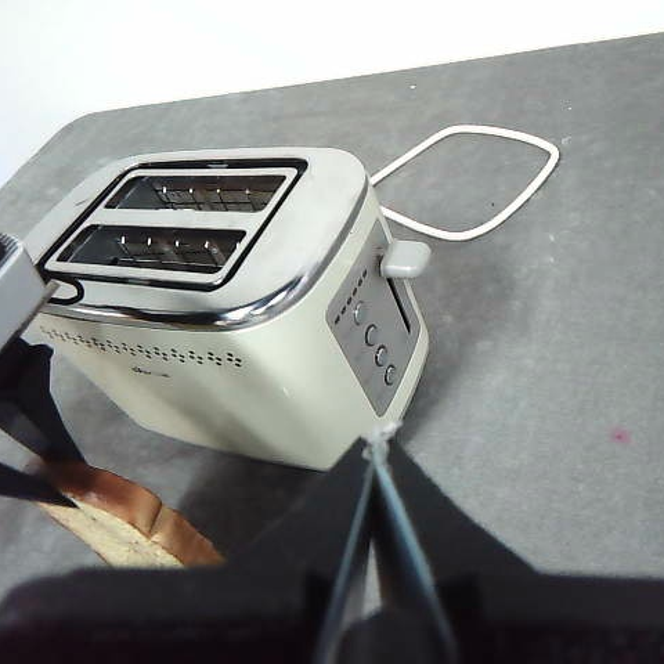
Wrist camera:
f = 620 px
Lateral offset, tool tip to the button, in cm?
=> 0.7 centimetres to the left.
